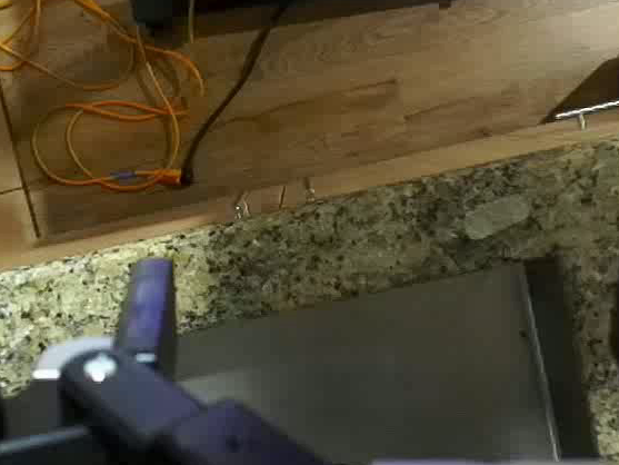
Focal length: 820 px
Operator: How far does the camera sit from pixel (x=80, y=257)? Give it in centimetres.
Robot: 77.5cm.
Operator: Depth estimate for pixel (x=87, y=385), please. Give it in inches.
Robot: 4.3in.
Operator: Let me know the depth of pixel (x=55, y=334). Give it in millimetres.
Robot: 782mm.
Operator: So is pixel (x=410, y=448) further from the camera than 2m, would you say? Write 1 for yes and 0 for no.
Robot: 0
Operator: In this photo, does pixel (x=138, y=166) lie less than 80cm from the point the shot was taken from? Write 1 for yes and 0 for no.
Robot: 0
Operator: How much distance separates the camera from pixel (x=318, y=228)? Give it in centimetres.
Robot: 77.6cm.
